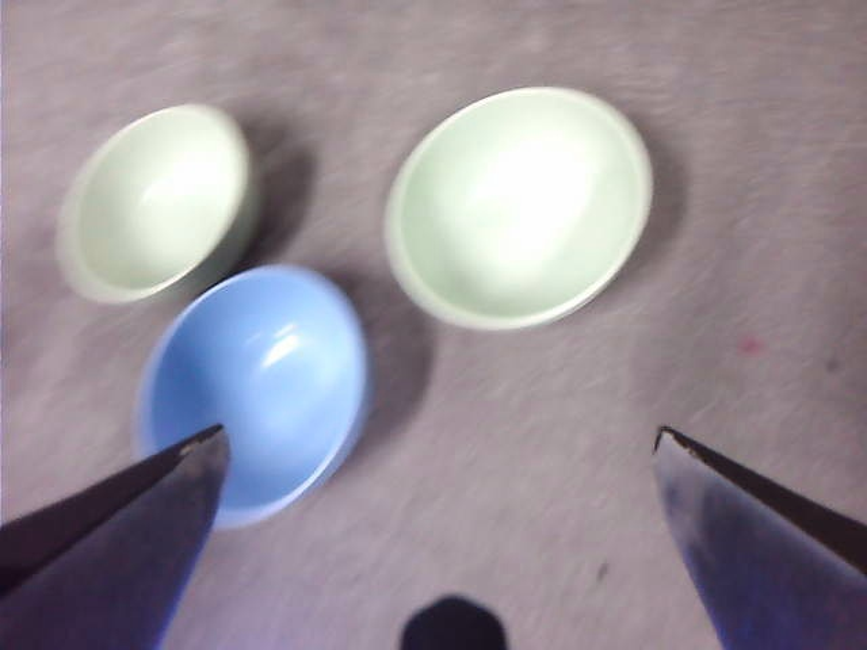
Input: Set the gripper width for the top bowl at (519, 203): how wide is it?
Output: ~0.143 m
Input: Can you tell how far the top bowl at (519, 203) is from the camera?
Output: ~0.373 m
